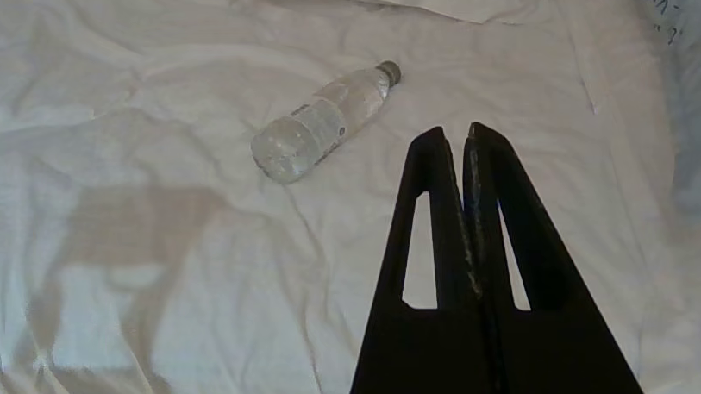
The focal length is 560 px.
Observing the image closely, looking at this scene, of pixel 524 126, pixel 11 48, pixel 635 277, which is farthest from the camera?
pixel 11 48

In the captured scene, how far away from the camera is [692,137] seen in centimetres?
41.1

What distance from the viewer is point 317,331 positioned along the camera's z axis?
49.7 centimetres

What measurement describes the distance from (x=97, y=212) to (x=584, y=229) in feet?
1.578

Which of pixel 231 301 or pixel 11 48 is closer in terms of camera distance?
pixel 231 301

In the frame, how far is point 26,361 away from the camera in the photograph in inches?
20.32

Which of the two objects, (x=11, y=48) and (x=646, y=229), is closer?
(x=646, y=229)

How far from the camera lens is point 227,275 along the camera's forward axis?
1.735ft

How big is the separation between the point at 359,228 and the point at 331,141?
0.117 m

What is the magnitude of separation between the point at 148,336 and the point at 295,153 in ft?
0.712

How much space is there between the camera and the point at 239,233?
0.559 meters

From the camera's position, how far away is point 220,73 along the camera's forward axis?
0.742 metres

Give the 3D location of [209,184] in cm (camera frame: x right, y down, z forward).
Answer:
(-14.4, -1.4, 60.7)

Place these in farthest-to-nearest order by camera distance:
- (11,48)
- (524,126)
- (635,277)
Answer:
(11,48), (524,126), (635,277)

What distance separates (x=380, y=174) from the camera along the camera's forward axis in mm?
599

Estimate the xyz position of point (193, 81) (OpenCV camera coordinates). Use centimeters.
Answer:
(-19.8, -14.9, 73.8)

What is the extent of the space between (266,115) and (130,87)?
0.192 metres

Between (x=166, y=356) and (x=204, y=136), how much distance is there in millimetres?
258

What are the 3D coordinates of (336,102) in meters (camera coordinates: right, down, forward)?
(-0.014, -0.109, 0.646)

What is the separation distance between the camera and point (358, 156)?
62.1 cm

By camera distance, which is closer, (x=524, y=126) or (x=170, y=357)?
(x=170, y=357)

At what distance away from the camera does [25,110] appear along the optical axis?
2.365 ft

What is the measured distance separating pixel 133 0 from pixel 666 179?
80.1cm
